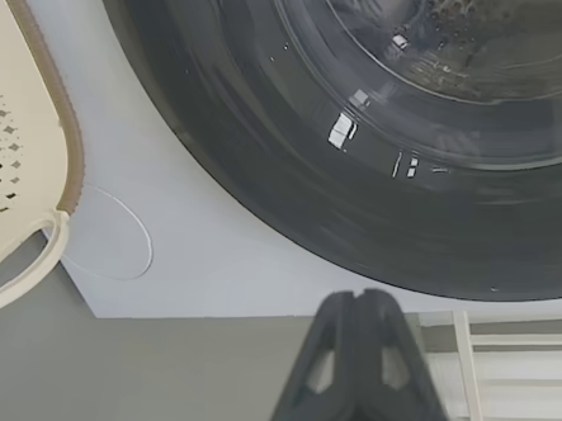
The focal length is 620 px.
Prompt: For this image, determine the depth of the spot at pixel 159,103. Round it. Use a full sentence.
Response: The camera is separated from the spot at pixel 159,103 by 16 in.

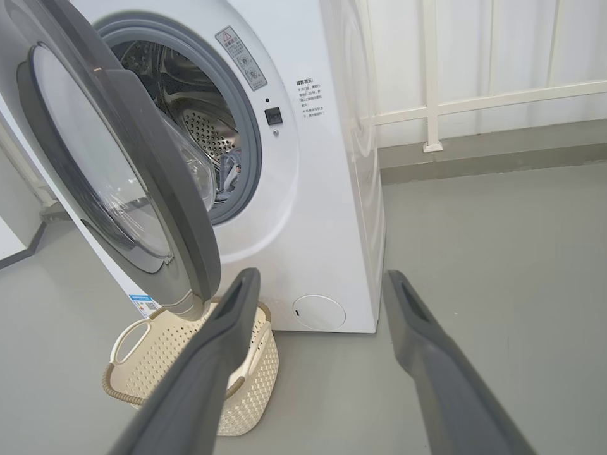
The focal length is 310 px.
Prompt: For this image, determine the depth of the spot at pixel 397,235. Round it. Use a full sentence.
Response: The camera is separated from the spot at pixel 397,235 by 35 in.

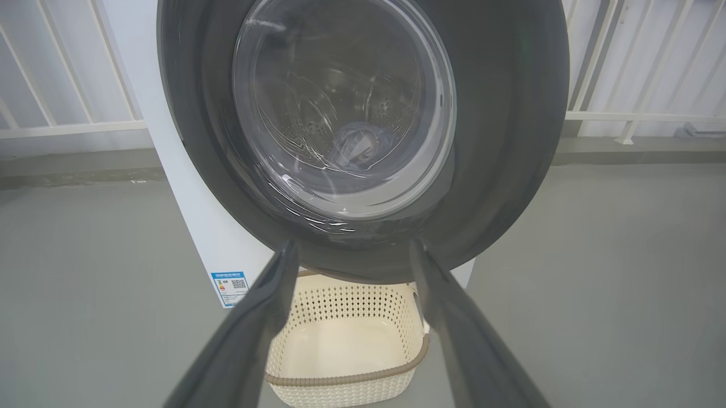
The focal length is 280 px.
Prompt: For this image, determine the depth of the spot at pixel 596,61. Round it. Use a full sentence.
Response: The camera is separated from the spot at pixel 596,61 by 46 in.

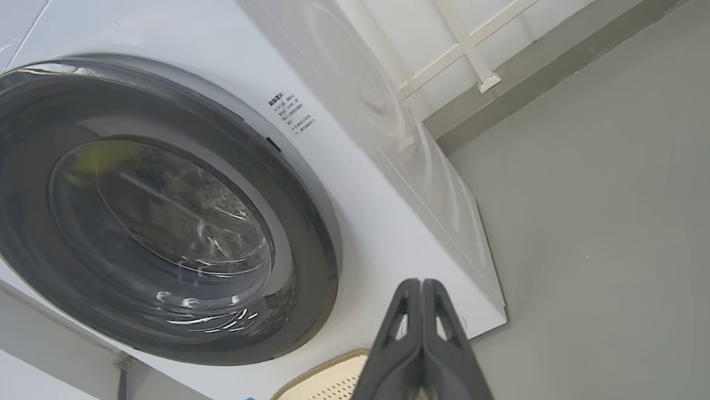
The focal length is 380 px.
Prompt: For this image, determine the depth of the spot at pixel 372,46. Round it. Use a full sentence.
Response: The camera is separated from the spot at pixel 372,46 by 43 in.

